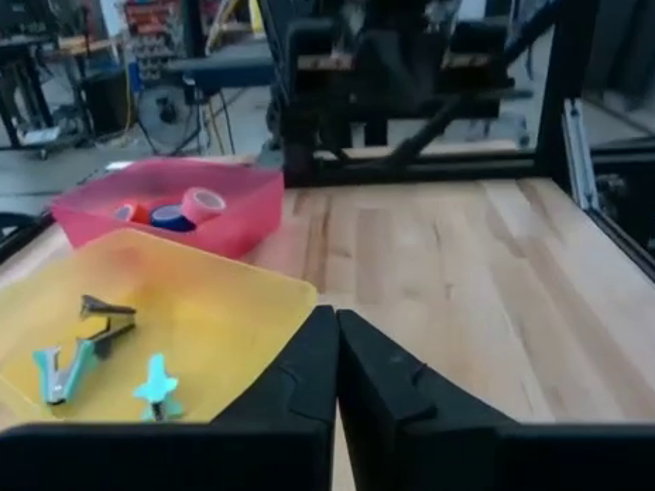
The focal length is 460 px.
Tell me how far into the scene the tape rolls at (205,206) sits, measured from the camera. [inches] 22.5 in
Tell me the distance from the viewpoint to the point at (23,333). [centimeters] 39.6 cm
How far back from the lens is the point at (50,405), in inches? 13.3 in
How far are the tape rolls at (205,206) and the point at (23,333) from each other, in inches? 9.8 in
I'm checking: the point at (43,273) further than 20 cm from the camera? yes
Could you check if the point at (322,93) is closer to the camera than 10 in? no
